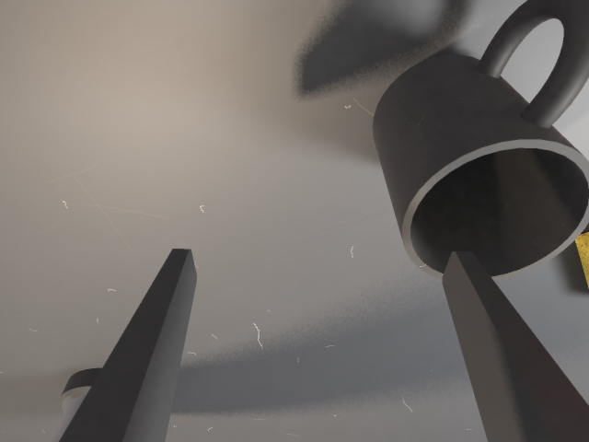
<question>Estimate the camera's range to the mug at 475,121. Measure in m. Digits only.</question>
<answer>0.135</answer>
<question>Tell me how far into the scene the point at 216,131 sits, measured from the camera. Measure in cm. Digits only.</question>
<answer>20.7</answer>
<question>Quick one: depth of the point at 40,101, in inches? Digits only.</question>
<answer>7.8</answer>
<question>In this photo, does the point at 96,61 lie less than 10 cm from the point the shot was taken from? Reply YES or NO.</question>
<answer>NO</answer>
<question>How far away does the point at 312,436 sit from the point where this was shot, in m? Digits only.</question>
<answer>0.451</answer>
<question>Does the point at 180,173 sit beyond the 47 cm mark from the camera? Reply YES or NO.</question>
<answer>NO</answer>
